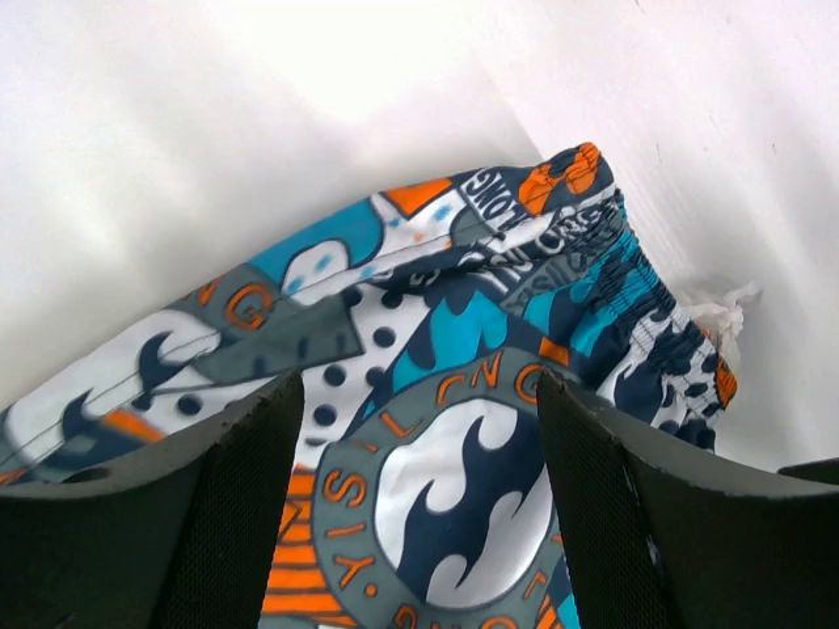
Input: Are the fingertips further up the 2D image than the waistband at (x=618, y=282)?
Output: no
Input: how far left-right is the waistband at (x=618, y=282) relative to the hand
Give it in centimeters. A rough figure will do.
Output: 10 cm to the right
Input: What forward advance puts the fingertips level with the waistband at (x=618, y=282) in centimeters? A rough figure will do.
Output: approximately 9 cm
